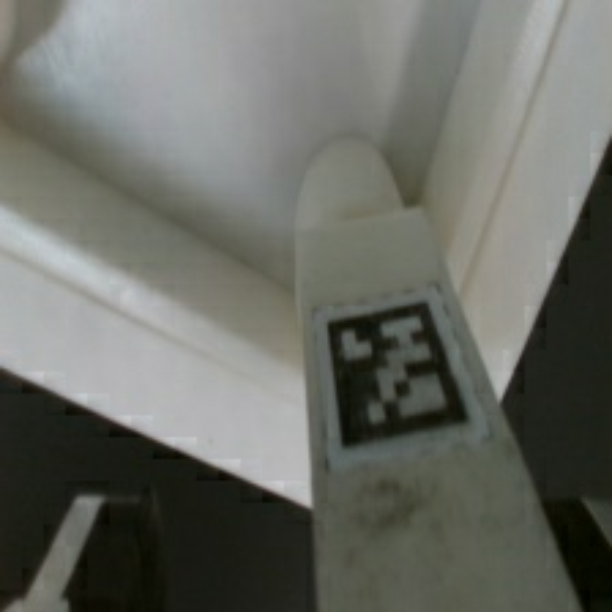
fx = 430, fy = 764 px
1. Seen from the camera, which is farther off, the spot at x=140, y=290 or the spot at x=424, y=435? Answer in a sentence.
The spot at x=140, y=290 is deeper.
2. At which pixel can you see the tray, and how far away, in inches?
x=165, y=165, 5 inches
3. Range to the spot at x=290, y=487 in inches? No need to be exact. Answer in a sentence.
Its depth is about 5 inches.
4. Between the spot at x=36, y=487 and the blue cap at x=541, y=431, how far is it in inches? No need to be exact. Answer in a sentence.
I can't see the blue cap here.
